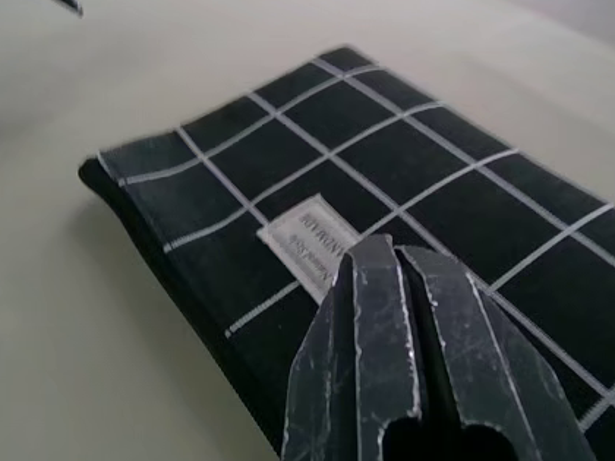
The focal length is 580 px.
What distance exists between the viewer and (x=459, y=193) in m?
0.197

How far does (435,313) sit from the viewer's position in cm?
6.9

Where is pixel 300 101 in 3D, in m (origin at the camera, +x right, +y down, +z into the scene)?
(-0.003, -0.055, 0.243)

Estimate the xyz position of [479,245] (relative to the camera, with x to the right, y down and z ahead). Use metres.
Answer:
(0.055, 0.005, 0.181)

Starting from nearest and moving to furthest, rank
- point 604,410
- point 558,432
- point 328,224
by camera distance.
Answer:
1. point 558,432
2. point 604,410
3. point 328,224

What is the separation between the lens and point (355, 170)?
0.694ft

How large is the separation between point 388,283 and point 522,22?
0.821 ft

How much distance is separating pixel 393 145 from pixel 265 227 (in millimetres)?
59

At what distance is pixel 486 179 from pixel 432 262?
5.18 inches

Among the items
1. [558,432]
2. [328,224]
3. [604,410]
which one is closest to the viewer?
[558,432]

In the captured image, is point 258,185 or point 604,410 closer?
point 604,410

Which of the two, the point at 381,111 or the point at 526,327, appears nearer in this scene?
the point at 526,327

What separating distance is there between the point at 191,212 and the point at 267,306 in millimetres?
52

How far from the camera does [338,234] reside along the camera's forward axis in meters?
0.193

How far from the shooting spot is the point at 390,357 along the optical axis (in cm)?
6.3

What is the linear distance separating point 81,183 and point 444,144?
14.7cm

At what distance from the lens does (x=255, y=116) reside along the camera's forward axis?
0.793ft

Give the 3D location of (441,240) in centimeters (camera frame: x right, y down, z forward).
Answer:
(4.3, 0.3, 18.4)

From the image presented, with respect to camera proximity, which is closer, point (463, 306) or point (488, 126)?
point (463, 306)

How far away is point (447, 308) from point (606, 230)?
134 millimetres

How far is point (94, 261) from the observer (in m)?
0.213

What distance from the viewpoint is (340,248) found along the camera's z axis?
18.9 centimetres

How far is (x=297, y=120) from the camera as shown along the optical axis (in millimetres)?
235
